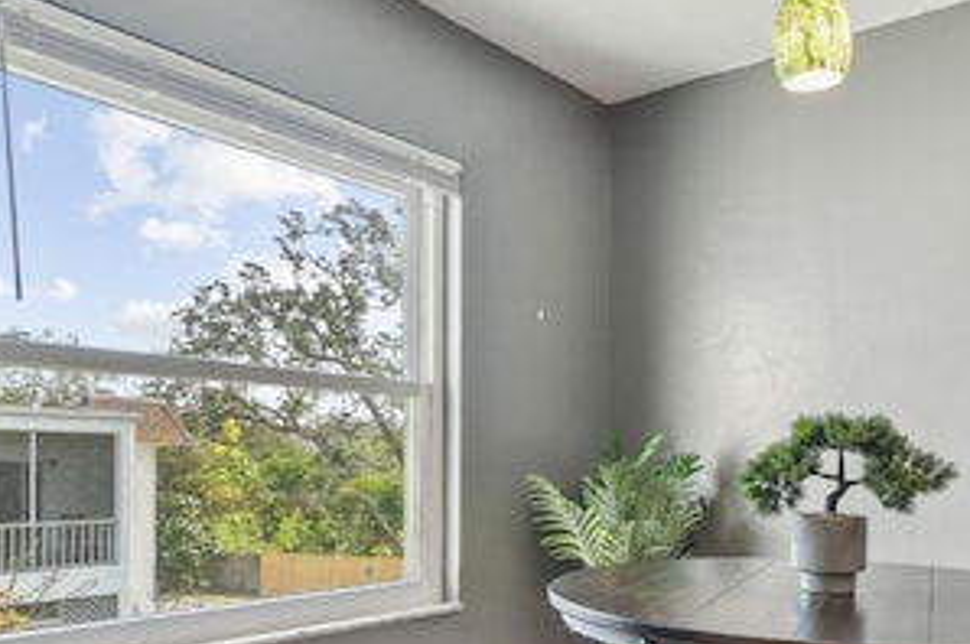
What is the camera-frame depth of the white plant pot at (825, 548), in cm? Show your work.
Opposite edges: (829, 511), (829, 596)
Physical size parallel to the image plane ≈ 14.7 cm
Apparent size = 596 − 511 = 85 px
Focal length ≈ 910 px
Depth = focal length × physical size / apparent size = 910 × 14.7 / 85 = 157.4 cm
